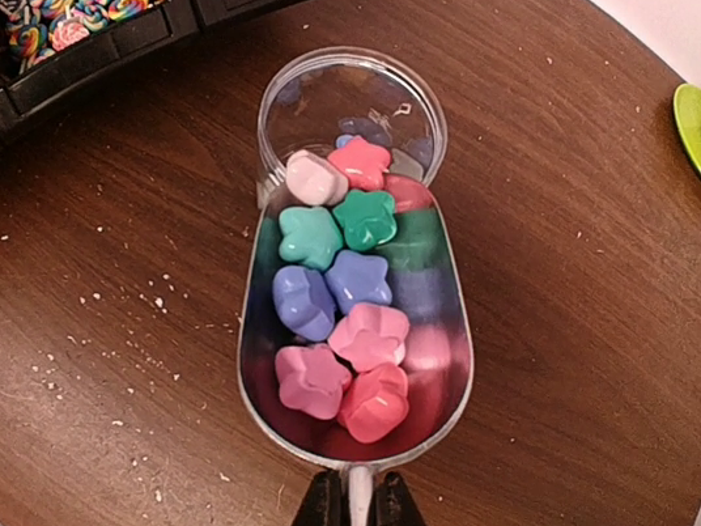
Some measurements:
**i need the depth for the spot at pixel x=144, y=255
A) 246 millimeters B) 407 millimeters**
A)

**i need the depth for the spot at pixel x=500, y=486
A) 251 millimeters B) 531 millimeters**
A)

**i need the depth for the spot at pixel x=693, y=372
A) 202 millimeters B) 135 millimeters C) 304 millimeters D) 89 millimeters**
C)

